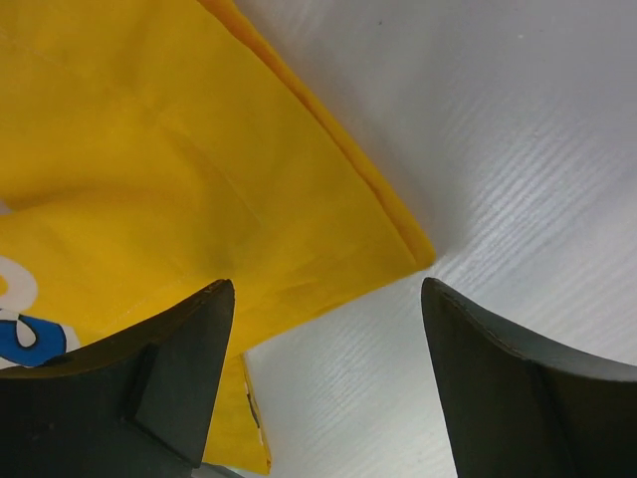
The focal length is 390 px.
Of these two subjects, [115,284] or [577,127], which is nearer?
[577,127]

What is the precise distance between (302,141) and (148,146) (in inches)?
2.18

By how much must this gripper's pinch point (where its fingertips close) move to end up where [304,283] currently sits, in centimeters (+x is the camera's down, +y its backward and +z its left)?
(-0.1, -1.2, 0.9)

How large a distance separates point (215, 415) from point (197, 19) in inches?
7.49

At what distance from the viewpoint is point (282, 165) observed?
0.14m

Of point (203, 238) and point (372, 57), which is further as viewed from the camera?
point (203, 238)

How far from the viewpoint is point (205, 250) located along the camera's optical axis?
149 mm

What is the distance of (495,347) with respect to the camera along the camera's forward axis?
8.3 centimetres

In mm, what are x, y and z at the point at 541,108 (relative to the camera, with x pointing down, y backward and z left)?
(-40, -118, -67)

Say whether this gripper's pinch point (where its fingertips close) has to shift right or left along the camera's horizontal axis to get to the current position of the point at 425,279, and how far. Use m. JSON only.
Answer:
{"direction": "right", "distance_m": 0.038}

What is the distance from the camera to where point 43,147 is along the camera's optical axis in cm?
13.9

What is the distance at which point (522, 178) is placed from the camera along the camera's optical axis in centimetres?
12.9

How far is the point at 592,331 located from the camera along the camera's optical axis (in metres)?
0.15

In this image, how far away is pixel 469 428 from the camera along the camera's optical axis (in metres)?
0.10

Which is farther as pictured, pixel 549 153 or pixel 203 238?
pixel 203 238

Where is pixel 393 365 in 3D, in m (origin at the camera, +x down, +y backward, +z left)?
(0.059, -0.181, -0.033)

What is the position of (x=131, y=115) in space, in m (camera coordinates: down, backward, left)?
(-0.043, -0.135, 0.067)

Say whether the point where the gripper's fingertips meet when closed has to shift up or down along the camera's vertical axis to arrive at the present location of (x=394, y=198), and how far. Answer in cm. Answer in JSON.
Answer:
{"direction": "up", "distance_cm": 3.4}

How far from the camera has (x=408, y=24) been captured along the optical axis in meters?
0.11

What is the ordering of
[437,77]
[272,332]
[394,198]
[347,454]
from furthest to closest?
[347,454] → [272,332] → [394,198] → [437,77]

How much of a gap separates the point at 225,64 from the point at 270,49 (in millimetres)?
15

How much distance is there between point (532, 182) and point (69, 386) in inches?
5.36

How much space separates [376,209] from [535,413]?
3.41 inches

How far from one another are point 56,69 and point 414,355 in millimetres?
175

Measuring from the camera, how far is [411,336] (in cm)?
17.1

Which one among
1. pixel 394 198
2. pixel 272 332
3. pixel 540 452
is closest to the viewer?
pixel 540 452

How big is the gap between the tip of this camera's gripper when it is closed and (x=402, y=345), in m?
0.05
